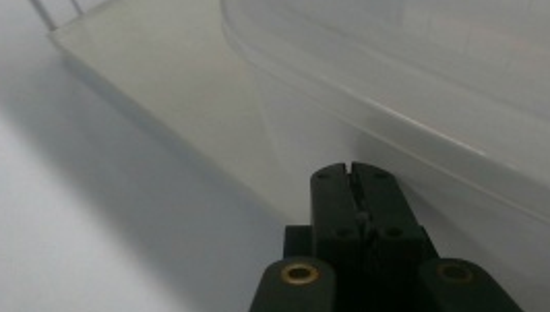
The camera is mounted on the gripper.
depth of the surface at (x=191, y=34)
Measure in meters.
The surface at (x=191, y=34) sits about 0.221 meters away.
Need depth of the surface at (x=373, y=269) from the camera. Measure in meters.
About 0.076 meters.
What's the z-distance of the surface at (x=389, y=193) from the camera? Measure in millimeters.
About 90 millimeters.
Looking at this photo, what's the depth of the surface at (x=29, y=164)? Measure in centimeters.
It's 20.4 centimeters away.
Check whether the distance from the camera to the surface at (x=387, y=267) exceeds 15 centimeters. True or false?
False.
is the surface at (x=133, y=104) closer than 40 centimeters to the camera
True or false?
True.
